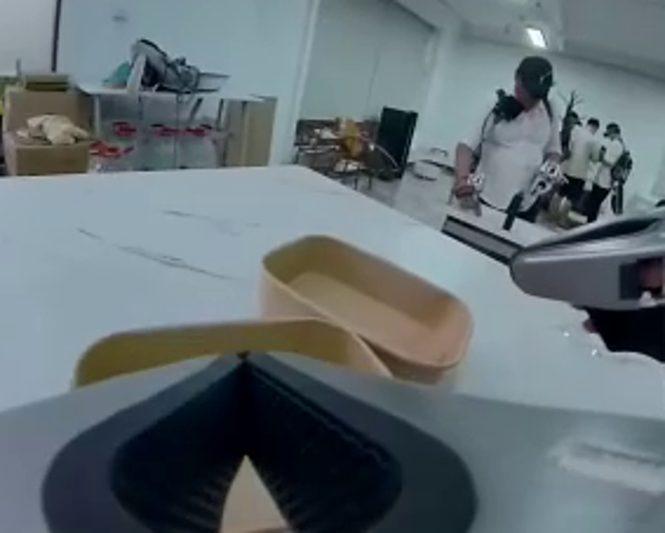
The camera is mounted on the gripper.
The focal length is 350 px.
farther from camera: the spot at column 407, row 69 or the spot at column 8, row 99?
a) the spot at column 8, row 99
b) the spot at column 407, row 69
b

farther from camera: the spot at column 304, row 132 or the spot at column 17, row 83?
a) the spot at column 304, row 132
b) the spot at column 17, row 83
a

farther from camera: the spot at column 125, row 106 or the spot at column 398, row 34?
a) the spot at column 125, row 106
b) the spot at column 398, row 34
b

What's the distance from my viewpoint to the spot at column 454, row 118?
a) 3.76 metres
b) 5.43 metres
b

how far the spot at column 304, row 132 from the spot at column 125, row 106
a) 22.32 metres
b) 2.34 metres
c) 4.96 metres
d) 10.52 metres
b

